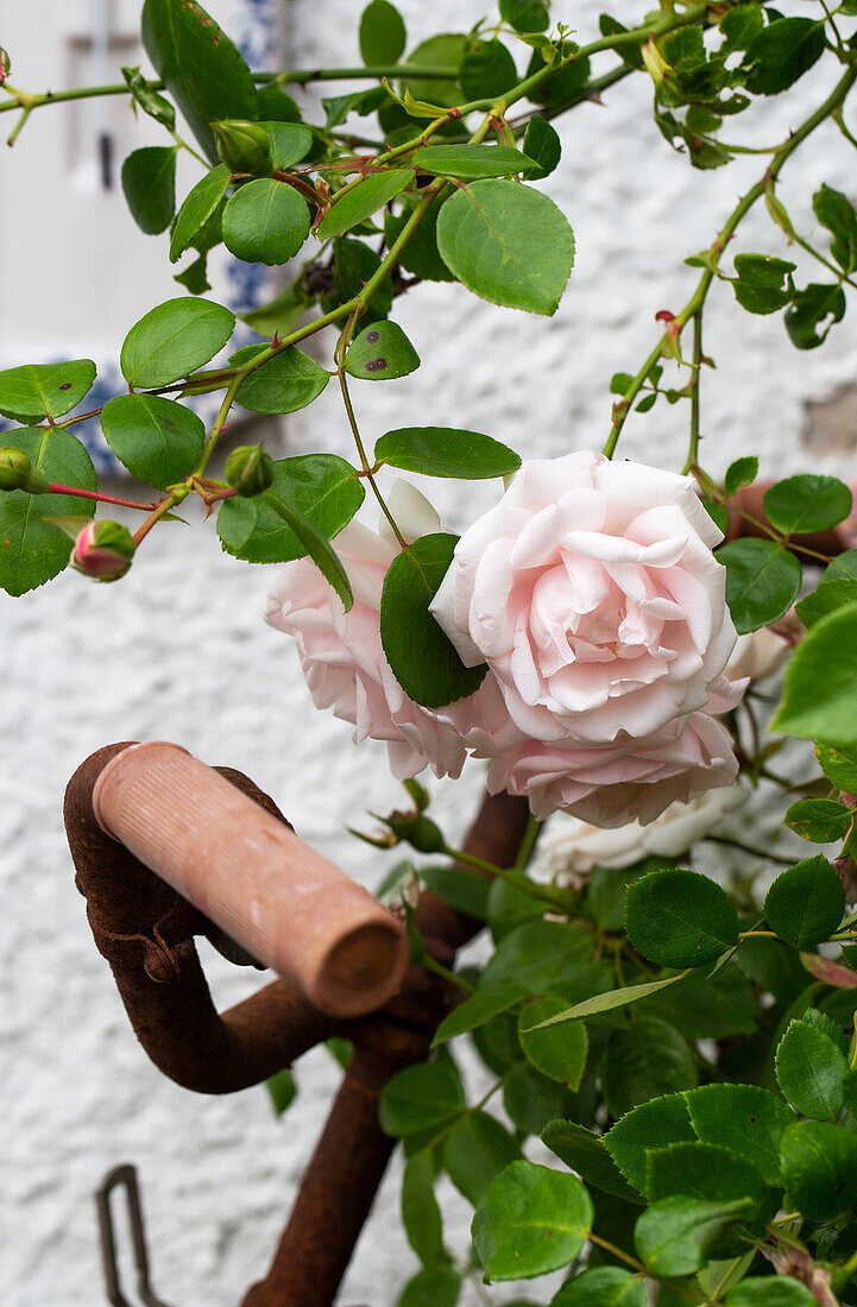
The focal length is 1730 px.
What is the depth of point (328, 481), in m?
0.490
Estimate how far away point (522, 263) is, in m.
0.459
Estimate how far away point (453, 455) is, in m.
0.502
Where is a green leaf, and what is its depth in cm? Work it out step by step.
Pixel: (420, 627)
Opposite edges: (410, 545), (435, 707)
Size in the image = √((435 - 410)² + (707 - 545)²) = 164 px
Real size ≈ 4.7 cm
Depth = focal length × real size / size in the image = 1730 × 4.7 / 164 = 49.6 cm
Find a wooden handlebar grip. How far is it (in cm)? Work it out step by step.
Pixel: (252, 876)
Opposite edges: (108, 763), (394, 991)
Size in the image = √((394 - 108)² + (991 - 763)²) = 366 px
Real size ≈ 8.2 cm
Depth = focal length × real size / size in the image = 1730 × 8.2 / 366 = 38.8 cm
